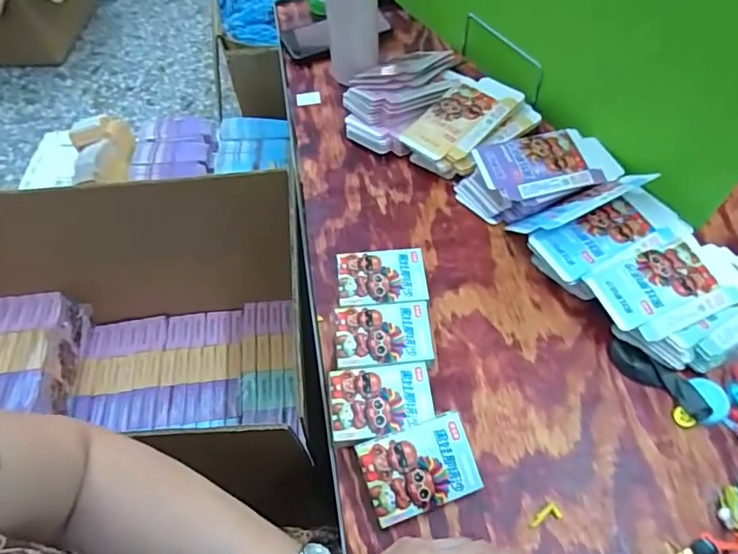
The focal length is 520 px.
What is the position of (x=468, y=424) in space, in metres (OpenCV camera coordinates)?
(0.093, 0.137, 0.479)

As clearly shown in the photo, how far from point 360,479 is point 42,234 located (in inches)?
21.88

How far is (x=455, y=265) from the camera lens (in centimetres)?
57.2

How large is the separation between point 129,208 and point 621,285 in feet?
1.91

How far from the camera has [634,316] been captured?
1.621ft

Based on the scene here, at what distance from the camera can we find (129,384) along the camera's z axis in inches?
33.85

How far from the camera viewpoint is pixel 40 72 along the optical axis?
1802mm

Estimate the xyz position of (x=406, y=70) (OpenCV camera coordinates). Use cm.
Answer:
(5.0, -27.2, 68.0)

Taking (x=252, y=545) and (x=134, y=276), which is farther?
(x=134, y=276)

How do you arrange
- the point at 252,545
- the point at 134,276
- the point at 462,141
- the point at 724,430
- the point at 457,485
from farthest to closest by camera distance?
the point at 134,276, the point at 462,141, the point at 724,430, the point at 457,485, the point at 252,545

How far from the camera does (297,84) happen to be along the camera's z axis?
2.451ft

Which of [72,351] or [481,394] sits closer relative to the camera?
[481,394]

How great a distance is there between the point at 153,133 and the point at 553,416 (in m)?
0.85

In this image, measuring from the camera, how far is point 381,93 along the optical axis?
0.66 metres

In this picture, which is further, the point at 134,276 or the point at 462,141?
the point at 134,276

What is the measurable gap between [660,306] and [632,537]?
21.2 cm

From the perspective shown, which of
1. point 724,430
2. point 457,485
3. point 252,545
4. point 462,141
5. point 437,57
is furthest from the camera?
point 437,57

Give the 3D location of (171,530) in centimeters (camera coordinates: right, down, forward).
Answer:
(-12.9, 16.5, 34.2)

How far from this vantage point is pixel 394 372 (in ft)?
1.58

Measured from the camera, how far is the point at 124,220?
68.9 centimetres

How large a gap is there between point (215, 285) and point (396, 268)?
1.422 ft

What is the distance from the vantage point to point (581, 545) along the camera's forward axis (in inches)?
16.74

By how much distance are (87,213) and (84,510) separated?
1.468 feet
